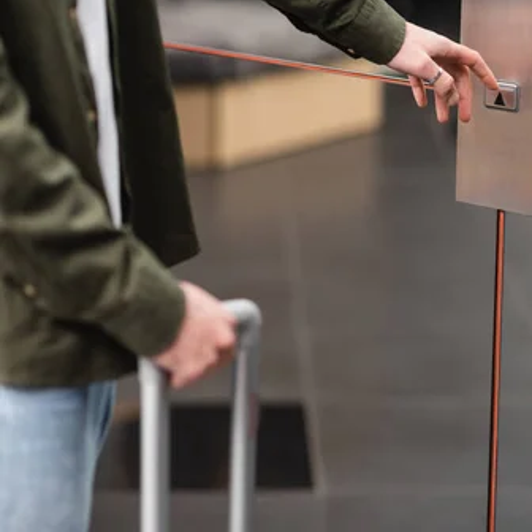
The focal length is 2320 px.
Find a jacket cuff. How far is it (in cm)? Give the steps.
Pixel: (149, 311)
Opposite edges: (136, 353), (163, 266)
Size in the image = √((163 - 136)² + (353 - 266)²) = 91 px
True size ≈ 11.0 cm
Distance = focal length · true size / size in the image = 2320 · 11.0 / 91 = 280.4 cm
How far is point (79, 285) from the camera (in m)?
2.772
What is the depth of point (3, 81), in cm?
276.3
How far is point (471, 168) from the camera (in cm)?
380.1
